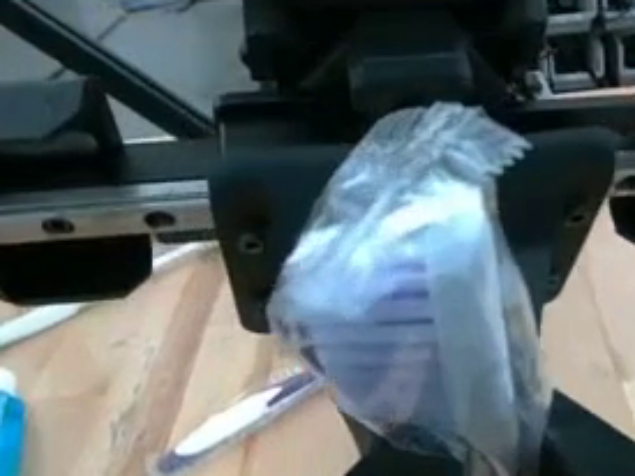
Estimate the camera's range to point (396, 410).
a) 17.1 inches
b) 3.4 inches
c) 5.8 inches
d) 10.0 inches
b) 3.4 inches
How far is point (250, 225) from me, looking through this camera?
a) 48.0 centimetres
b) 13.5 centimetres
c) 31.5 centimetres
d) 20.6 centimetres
b) 13.5 centimetres
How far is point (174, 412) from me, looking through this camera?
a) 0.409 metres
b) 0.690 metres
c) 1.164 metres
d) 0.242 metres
a) 0.409 metres
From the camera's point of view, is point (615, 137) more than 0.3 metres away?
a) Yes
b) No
b) No
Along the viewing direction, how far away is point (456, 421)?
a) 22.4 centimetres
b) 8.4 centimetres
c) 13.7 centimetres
b) 8.4 centimetres
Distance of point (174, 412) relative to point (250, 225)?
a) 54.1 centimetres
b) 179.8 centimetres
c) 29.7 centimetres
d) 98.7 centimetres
c) 29.7 centimetres
